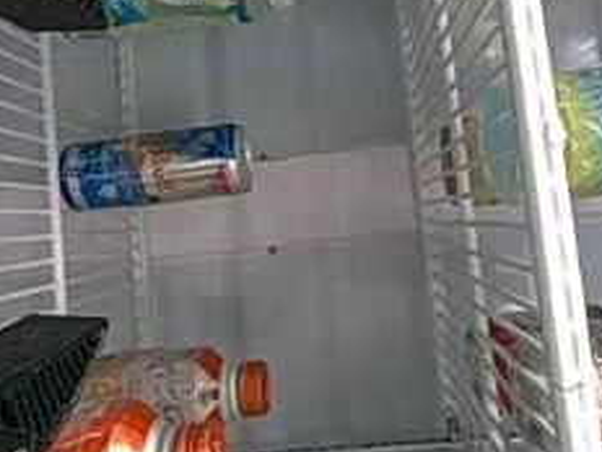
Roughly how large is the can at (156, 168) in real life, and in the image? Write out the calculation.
Real span ≈ 13.5 cm
Opposite edges: (60, 181), (250, 156)
Span in pixels = sqrt((250 - 60)^2 + (181 - 156)^2) = 192 px
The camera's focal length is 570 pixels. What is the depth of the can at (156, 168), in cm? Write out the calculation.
Depth = focal length * real span / span in pixels = 570 * 13.5 / 192 = 40.1 cm
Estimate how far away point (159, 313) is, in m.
0.555
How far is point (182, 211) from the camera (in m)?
0.556
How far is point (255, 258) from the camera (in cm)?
55.0
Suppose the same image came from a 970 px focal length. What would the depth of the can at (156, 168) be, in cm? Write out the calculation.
Depth = focal length * real span / span in pixels = 970 * 13.5 / 192 = 68.2 cm
